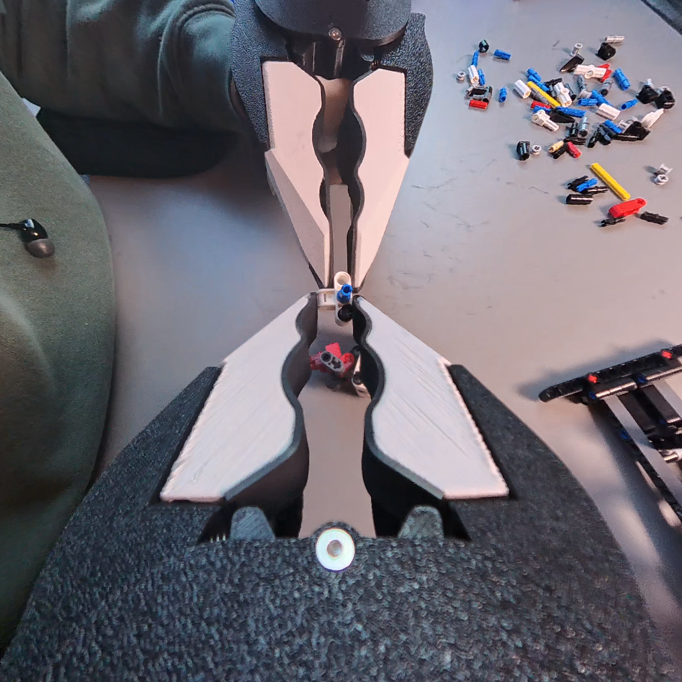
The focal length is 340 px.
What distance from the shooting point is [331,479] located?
0.197 meters

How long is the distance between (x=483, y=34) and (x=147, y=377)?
450mm

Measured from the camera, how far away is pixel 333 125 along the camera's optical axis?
181 millimetres

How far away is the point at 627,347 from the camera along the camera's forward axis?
217mm

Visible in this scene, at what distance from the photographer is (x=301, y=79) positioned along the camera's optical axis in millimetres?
146

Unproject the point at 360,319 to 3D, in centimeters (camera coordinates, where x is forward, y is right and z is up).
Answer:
(12.5, 0.7, 0.8)

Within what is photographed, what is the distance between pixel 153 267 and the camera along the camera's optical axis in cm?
25.3

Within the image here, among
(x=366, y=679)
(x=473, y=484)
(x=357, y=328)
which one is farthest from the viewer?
(x=357, y=328)

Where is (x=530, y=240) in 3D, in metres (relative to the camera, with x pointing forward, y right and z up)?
(0.249, 0.141, 0.075)

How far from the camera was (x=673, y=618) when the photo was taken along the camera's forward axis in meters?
0.168

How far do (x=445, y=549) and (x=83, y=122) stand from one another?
0.399 m

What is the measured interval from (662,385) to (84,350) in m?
0.338

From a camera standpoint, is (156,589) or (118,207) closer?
(156,589)

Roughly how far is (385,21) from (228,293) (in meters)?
0.177

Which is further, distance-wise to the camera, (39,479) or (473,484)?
(39,479)

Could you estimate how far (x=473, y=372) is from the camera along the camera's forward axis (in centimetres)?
21.6

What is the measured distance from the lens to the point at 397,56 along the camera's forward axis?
0.505ft

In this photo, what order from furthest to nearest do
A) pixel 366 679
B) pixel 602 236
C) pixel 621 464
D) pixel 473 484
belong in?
pixel 602 236, pixel 621 464, pixel 473 484, pixel 366 679

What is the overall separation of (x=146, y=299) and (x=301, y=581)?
246 mm

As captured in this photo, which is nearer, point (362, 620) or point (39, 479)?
point (362, 620)

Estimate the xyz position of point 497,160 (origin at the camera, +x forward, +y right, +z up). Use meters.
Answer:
(0.278, 0.130, 0.151)

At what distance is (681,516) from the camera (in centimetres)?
17.3

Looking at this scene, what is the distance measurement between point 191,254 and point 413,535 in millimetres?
256
